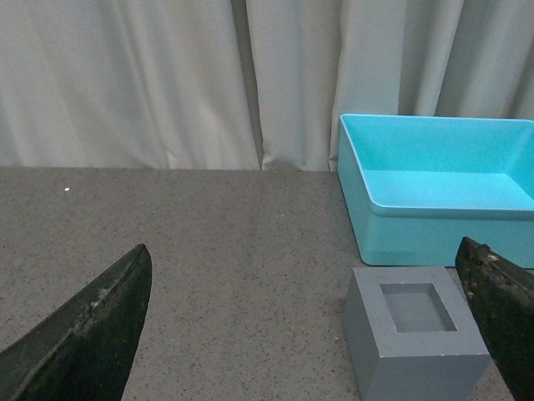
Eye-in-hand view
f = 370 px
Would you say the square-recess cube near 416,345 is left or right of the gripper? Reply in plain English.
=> Right!
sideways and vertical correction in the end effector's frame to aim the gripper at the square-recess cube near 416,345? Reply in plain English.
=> Go 0.107 m right and 0.178 m down.
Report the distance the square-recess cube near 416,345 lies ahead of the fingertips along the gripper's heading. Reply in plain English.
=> The square-recess cube near 416,345 is 0.101 m ahead.
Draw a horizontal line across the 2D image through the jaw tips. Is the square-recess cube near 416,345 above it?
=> No.
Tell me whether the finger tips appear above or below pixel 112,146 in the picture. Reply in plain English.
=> In the picture, the finger tips are below pixel 112,146.
